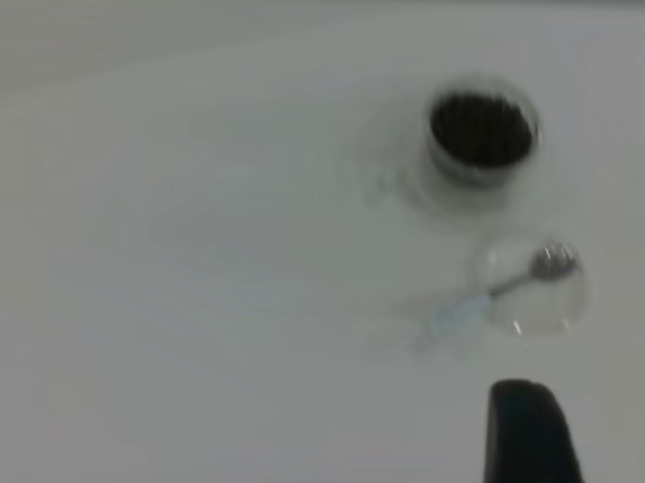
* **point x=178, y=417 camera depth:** 0.65 m
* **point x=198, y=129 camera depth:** 0.76 m
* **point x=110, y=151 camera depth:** 0.75 m
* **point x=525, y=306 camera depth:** 0.70 m
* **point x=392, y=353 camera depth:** 0.68 m
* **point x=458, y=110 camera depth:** 0.69 m
